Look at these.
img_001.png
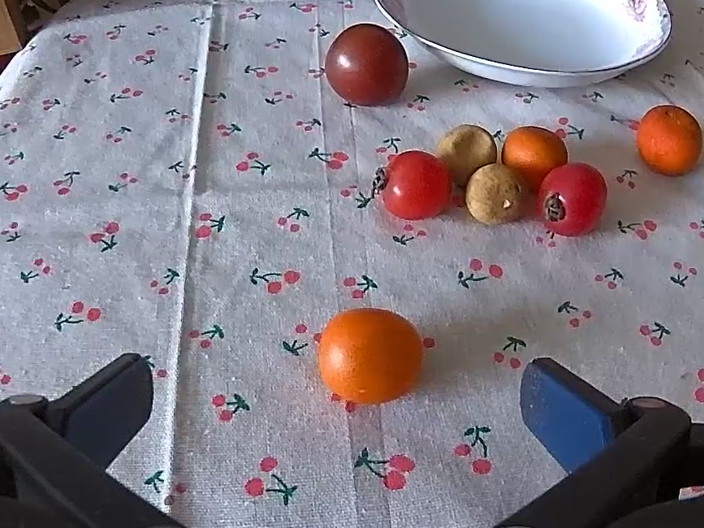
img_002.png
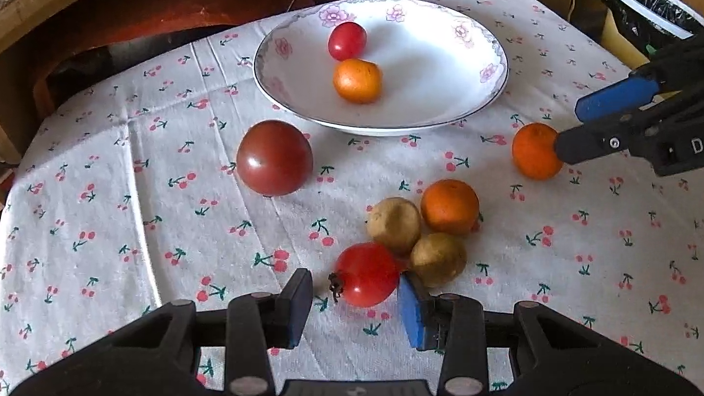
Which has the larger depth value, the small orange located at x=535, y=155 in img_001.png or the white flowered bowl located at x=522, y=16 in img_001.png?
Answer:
The farther one is the white flowered bowl.
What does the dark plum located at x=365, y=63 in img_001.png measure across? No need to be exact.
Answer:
Just about 0.04 m.
